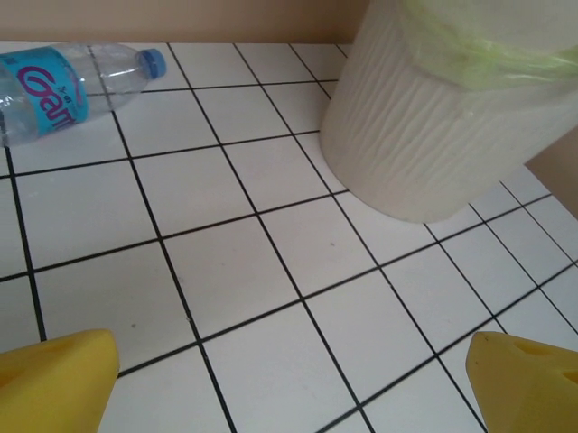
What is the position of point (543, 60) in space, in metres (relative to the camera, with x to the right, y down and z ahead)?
(0.173, -0.107, 0.239)

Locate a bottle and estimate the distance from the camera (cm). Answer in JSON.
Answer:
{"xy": [63, 86], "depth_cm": 30.9}

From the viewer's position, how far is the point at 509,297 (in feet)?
1.356

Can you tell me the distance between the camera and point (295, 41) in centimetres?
60.5

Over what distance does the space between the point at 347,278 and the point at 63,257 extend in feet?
0.834

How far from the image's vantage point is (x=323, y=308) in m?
0.333

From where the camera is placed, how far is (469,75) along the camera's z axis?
268 mm

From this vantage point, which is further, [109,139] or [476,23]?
[109,139]

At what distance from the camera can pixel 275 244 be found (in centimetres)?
35.7

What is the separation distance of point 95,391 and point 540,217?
60.9 cm

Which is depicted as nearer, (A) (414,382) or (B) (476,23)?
(B) (476,23)

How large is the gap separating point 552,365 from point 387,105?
297mm

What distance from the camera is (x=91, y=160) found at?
0.348 m

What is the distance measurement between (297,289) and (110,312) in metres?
0.159

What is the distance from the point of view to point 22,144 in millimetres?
332

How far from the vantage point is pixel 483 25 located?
237 millimetres

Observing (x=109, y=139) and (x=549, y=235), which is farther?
(x=549, y=235)

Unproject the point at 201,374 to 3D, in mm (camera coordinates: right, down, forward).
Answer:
(-65, 119, 270)

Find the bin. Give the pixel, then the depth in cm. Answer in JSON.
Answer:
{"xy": [433, 117], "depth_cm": 31.2}
